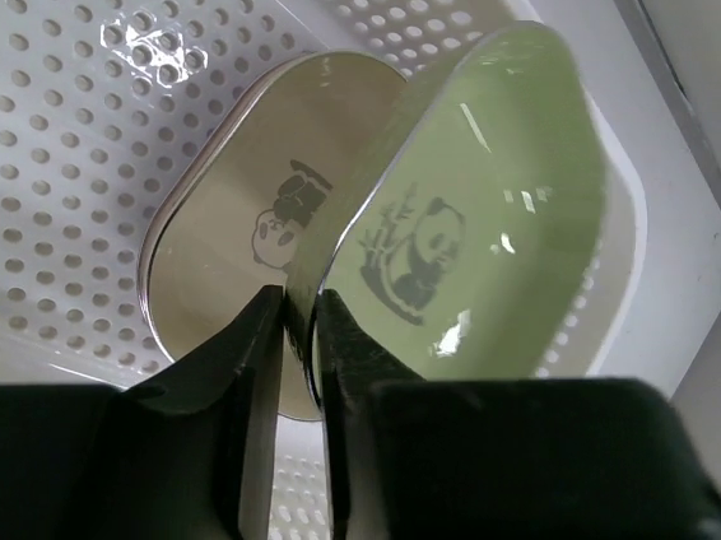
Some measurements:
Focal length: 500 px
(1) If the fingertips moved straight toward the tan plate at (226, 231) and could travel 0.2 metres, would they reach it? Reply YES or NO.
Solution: YES
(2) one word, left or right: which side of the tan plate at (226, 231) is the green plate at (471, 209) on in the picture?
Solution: right
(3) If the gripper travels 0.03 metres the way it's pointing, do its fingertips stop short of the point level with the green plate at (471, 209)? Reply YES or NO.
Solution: YES
